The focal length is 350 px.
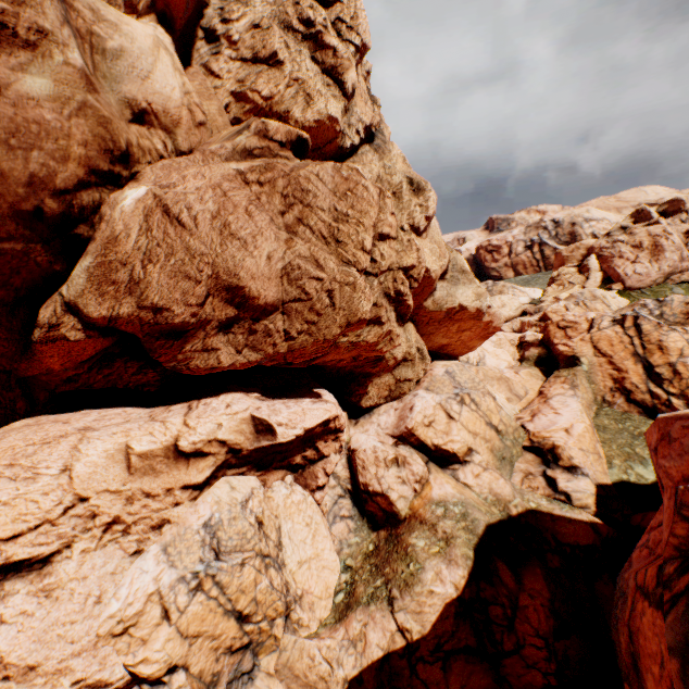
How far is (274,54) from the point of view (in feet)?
52.1

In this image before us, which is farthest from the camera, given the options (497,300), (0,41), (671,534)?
(497,300)

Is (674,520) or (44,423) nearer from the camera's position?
(674,520)

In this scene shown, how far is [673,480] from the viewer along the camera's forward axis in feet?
30.9

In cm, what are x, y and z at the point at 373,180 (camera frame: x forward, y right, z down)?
(1830, 151, -862)

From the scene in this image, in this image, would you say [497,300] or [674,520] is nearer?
[674,520]

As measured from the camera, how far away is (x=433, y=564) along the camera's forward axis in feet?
45.4

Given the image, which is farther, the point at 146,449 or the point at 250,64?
the point at 250,64

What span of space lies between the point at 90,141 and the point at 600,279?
43218mm

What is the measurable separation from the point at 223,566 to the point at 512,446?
53.0 feet

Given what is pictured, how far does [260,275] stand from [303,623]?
13.9 metres

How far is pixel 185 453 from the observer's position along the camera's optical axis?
459 inches

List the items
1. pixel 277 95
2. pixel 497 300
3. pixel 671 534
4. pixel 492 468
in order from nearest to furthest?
pixel 671 534
pixel 277 95
pixel 492 468
pixel 497 300

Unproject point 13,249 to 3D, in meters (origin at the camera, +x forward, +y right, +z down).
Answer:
(9.24, -8.83, -2.54)

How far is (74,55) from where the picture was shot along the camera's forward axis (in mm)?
9495

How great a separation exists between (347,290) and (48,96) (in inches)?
394

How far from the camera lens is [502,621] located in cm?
1247

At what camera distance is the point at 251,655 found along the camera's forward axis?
12.4m

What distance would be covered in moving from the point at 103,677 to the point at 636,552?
1576 centimetres

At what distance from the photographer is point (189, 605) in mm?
10589

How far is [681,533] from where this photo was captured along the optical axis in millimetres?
7091

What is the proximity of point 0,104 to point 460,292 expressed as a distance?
19.7 metres

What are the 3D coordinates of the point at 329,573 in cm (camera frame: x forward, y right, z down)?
(1577, -67, 1035)
